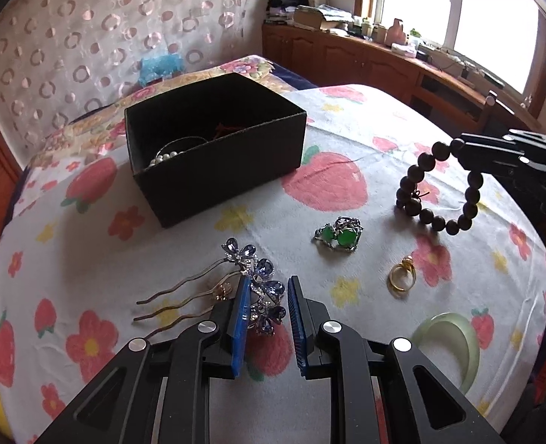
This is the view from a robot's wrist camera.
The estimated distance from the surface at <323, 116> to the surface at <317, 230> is 18 centimeters.
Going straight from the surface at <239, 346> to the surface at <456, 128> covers 135 centimeters.
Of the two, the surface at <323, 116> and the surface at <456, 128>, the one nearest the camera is the surface at <323, 116>.
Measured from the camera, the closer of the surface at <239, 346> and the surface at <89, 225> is the surface at <239, 346>.
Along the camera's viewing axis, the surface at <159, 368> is 6 centimeters out.
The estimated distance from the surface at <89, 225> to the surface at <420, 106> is 142 centimeters.
